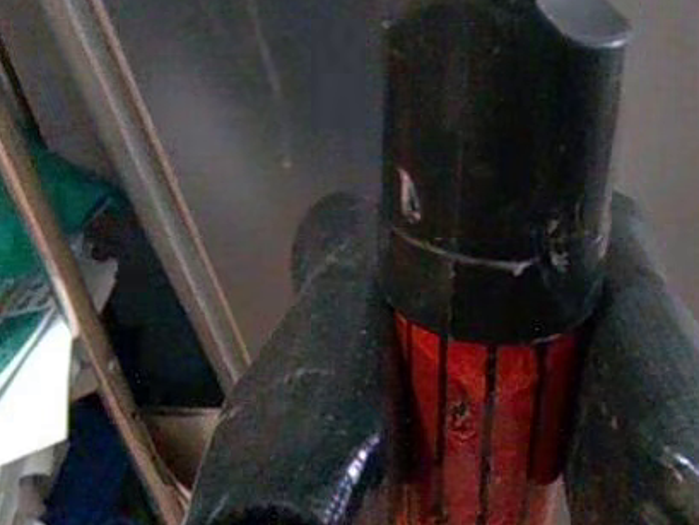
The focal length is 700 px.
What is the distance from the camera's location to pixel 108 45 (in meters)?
0.239

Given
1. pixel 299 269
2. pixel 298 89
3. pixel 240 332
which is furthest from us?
pixel 240 332

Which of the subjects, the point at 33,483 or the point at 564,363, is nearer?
the point at 564,363

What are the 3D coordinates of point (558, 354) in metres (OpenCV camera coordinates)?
(0.020, 0.009, 0.067)

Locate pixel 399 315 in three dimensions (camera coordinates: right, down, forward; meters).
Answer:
(0.005, 0.005, 0.070)

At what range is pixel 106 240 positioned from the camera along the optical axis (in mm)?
679

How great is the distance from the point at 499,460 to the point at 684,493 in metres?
0.023

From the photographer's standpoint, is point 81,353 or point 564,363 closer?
point 564,363

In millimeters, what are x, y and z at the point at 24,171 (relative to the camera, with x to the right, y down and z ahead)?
(-223, -64, 502)

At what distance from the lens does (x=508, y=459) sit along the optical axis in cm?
7.4

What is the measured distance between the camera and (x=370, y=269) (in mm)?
75

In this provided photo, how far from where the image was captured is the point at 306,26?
0.857ft

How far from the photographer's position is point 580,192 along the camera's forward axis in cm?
5.8

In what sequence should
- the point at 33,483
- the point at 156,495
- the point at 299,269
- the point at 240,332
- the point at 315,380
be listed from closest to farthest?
the point at 315,380, the point at 299,269, the point at 240,332, the point at 33,483, the point at 156,495

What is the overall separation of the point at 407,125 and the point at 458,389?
0.086 feet

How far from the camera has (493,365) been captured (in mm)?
66

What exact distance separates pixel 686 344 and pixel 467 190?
0.99 inches

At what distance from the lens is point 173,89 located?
25.4cm

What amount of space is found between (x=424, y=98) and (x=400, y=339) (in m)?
0.025

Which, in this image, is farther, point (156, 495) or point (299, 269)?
point (156, 495)

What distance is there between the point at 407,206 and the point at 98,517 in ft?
2.215

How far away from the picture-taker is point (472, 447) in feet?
0.240
